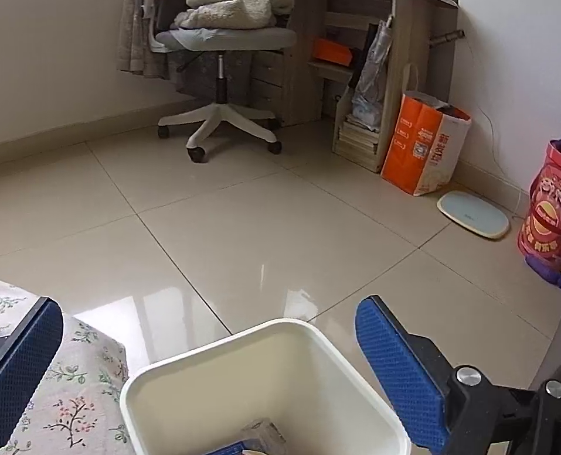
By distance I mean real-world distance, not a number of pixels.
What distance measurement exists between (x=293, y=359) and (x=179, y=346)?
33.4 centimetres

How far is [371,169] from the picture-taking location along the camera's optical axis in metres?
1.391

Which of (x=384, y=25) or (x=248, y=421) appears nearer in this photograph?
(x=248, y=421)

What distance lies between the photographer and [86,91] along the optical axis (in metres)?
1.376

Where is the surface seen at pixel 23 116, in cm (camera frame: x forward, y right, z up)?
(123.0, -110.5, 47.8)

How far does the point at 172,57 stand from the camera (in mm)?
1450

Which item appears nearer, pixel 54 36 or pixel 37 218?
pixel 37 218

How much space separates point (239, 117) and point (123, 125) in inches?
23.05

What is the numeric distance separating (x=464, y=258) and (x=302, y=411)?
744 millimetres

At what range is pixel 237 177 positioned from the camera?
1.259m

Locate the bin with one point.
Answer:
(329,381)

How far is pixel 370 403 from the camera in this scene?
0.322 metres

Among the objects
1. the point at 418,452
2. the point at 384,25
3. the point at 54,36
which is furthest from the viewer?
the point at 54,36

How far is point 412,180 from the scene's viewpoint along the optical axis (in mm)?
1234

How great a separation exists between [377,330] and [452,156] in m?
1.277

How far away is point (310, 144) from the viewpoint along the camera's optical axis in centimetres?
158.1

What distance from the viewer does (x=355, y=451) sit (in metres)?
0.356

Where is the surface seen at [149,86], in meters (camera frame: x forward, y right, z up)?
(1.559, -0.614, 0.679)
